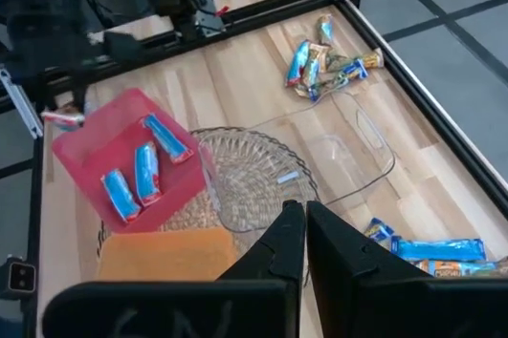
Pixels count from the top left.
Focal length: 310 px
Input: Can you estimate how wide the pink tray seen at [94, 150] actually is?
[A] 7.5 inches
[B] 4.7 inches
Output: A
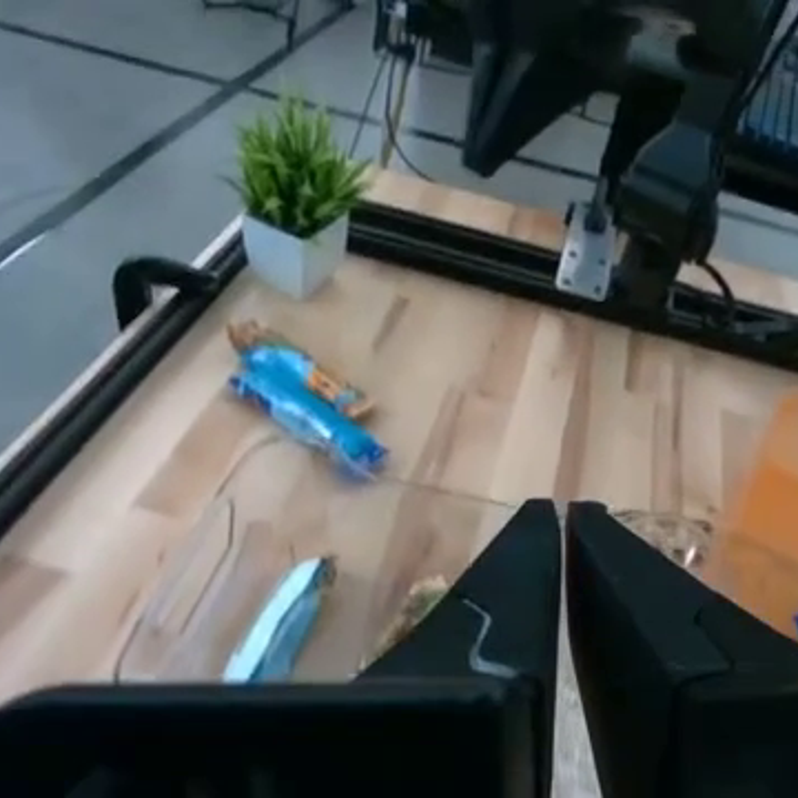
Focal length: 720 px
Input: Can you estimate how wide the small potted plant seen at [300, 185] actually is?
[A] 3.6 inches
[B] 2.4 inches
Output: A
